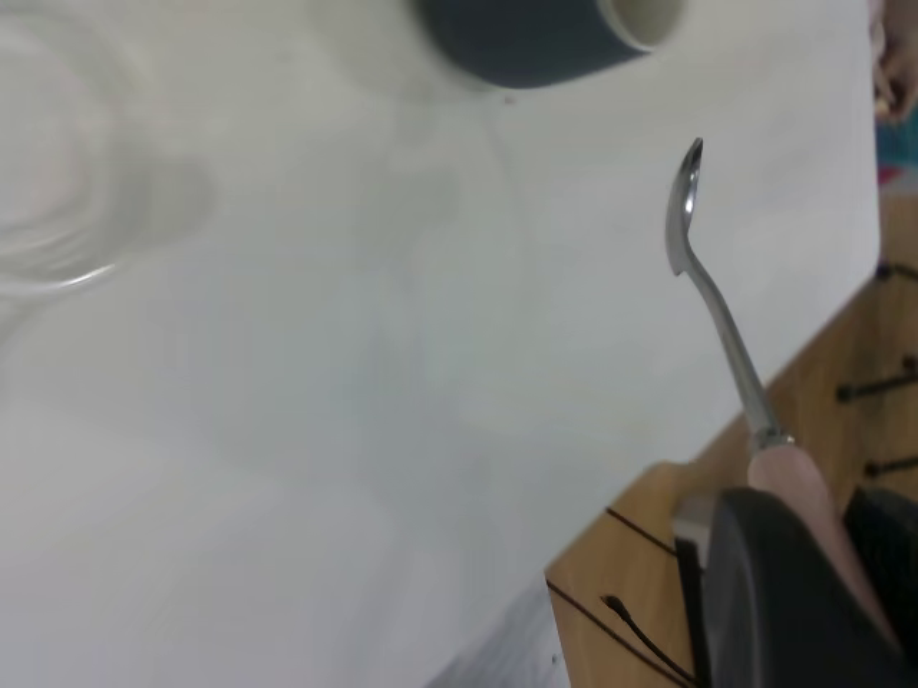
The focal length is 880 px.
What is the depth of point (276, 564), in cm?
34.5
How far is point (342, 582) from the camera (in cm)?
37.2
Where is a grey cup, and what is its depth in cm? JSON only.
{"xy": [552, 36], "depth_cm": 34.0}
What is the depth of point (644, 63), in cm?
51.2
